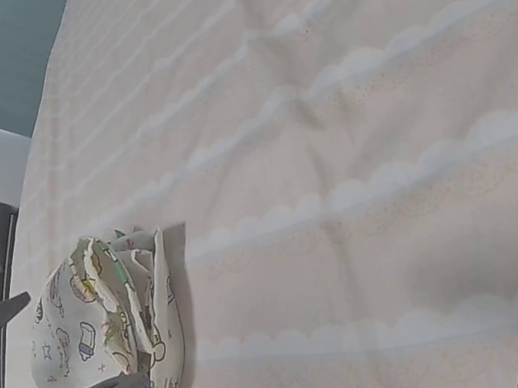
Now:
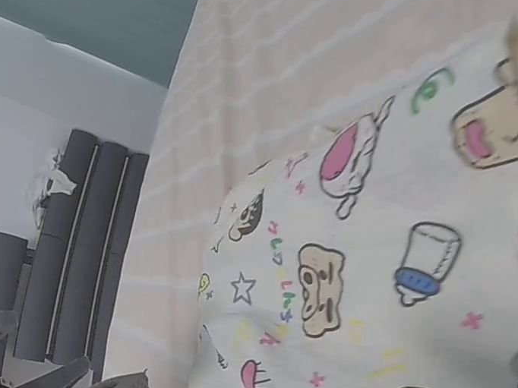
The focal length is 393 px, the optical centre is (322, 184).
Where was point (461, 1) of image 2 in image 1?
[142, 160]
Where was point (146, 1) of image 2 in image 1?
[11, 63]
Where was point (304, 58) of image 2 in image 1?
[85, 179]
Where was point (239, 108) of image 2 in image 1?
[58, 210]
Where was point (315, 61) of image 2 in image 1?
[90, 184]
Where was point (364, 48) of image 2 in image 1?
[107, 182]
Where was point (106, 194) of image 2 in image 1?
out of view
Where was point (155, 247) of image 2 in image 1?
[23, 315]
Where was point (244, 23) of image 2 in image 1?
[64, 129]
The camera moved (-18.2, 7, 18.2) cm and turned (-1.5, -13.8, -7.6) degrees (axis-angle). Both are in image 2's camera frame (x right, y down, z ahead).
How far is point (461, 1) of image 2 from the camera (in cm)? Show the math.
Match in image 1: (142, 160)
Lens distortion: too large to triangulate
Estimated depth ≈ 24.7 cm
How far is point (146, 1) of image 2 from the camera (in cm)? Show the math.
Match in image 1: (11, 63)
Lens distortion: too large to triangulate
Estimated depth ≈ 176.4 cm
